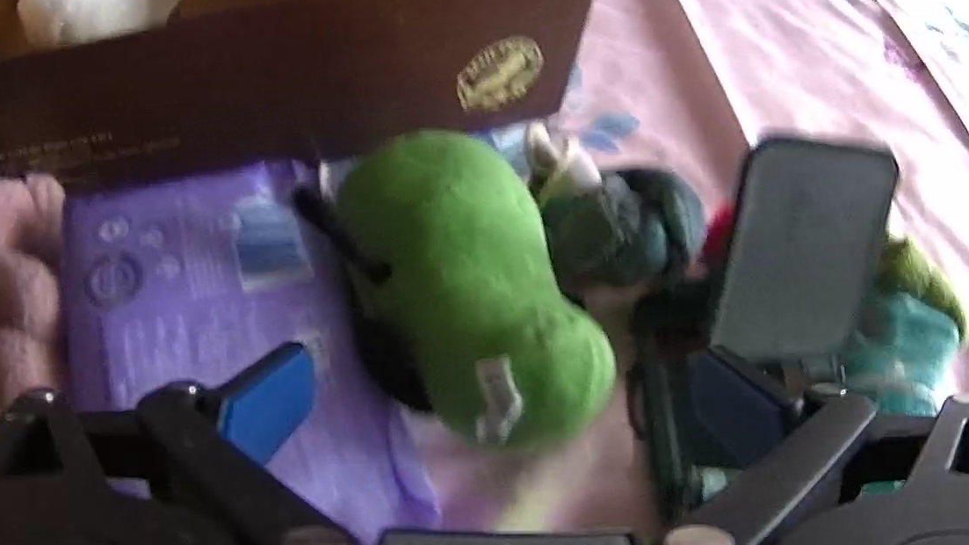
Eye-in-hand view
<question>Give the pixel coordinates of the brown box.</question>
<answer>(x=242, y=65)</answer>
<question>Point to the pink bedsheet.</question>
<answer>(x=798, y=65)</answer>
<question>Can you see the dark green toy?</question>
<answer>Yes</answer>
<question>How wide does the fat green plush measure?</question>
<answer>2 in</answer>
